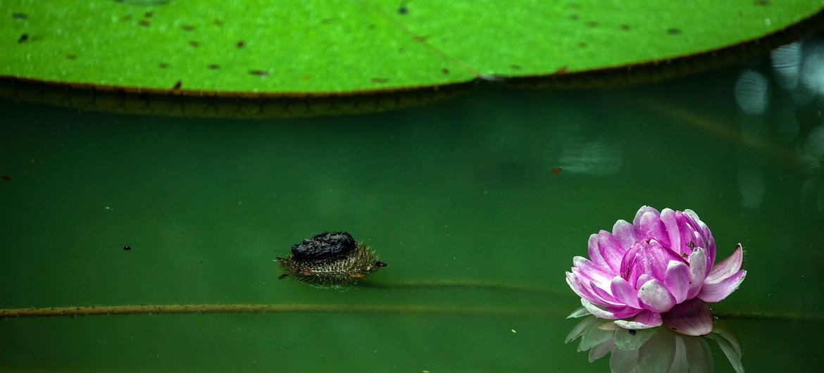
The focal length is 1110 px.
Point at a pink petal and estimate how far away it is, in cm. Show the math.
Location: (608, 313)
Opposite edges: (581, 305), (640, 311)
Apparent size = sqrt((640 - 581)**2 + (311 - 305)**2) = 59 px
Actual size ~ 7.4 cm
Distance = focal length * actual size / apparent size = 1110 * 7.4 / 59 = 139.2 cm
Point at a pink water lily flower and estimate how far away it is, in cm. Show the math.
Location: (655, 274)
Opposite edges: (566, 276), (744, 270)
Apparent size = sqrt((744 - 566)**2 + (276 - 270)**2) = 178 px
Actual size ~ 21.9 cm
Distance = focal length * actual size / apparent size = 1110 * 21.9 / 178 = 136.6 cm
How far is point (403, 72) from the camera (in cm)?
189.5
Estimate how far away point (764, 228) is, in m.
1.544
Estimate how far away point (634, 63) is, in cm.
193.6
